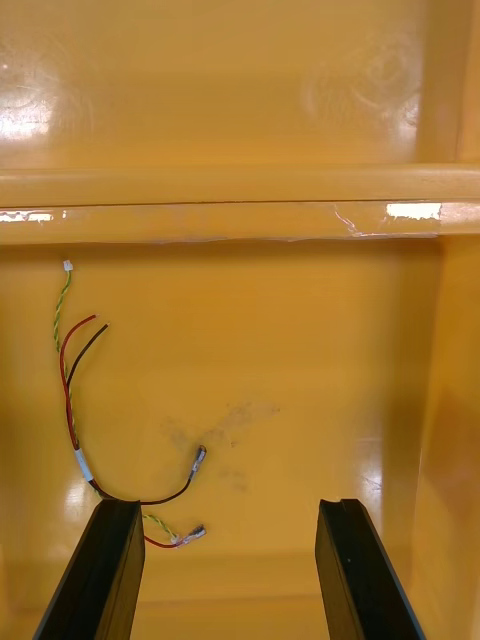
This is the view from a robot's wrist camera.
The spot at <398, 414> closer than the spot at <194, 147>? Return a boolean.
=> False
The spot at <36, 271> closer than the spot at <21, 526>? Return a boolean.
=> True
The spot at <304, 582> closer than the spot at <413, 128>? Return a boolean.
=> False
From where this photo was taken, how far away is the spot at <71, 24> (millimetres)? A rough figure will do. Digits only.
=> 207
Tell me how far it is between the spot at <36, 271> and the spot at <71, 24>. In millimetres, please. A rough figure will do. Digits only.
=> 135
